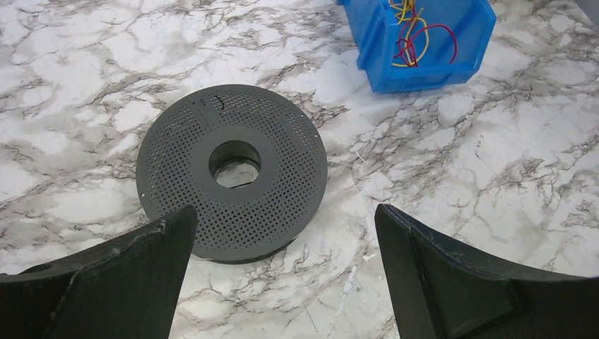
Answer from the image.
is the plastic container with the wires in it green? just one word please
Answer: blue
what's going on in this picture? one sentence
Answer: a grey spool with lots of small holes lies flat on a marble-patterned surface, with a blue bin of wires behind it and two dark gripper fingers at the bottom edge.
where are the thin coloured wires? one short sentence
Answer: the wires are in the blue plastic bin.
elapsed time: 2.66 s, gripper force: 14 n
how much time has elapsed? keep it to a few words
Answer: 2.66 s
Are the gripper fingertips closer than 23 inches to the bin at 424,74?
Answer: yes
